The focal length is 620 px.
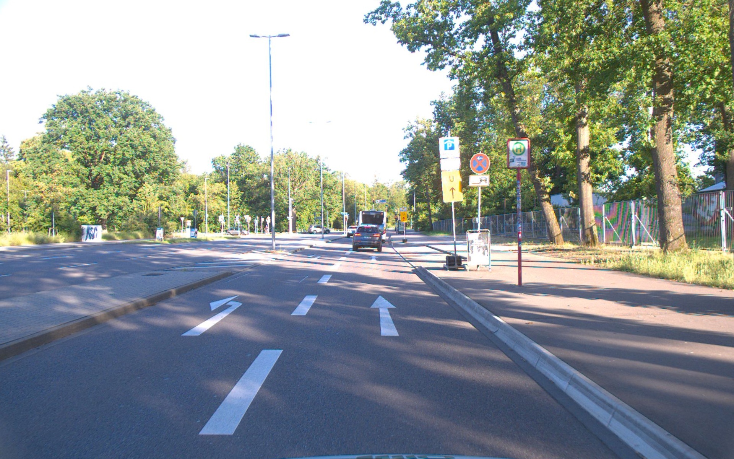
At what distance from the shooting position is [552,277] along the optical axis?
14854 millimetres

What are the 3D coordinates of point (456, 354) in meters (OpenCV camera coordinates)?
(0.98, 1.44, 7.25)

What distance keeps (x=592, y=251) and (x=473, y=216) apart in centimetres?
5560

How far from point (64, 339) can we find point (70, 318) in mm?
903

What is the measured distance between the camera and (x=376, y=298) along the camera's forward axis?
1246 centimetres

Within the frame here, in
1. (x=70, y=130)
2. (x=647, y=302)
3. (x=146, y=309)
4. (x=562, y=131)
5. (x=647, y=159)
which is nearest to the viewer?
(x=647, y=302)

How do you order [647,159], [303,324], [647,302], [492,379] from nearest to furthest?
1. [492,379]
2. [303,324]
3. [647,302]
4. [647,159]

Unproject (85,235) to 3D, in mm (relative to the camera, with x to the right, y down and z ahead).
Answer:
(-25380, 794, 54499)

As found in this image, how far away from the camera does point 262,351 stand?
7.23 m

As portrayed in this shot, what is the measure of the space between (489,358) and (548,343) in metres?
0.71

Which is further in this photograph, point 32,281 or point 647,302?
point 32,281

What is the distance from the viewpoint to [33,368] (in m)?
6.28

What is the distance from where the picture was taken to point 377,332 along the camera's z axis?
339 inches

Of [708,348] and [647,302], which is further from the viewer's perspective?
[647,302]

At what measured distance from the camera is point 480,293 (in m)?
12.0

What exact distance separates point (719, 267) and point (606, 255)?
6.45 metres

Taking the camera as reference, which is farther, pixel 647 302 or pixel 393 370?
pixel 647 302

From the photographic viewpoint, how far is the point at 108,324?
9049 mm

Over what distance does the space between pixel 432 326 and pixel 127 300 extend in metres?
5.59

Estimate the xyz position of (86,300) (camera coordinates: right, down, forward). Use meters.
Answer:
(-4.99, 1.24, 10.76)

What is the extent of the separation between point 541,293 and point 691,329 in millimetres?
4010

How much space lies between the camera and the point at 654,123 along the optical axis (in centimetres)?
1774

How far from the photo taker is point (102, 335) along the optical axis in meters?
8.17
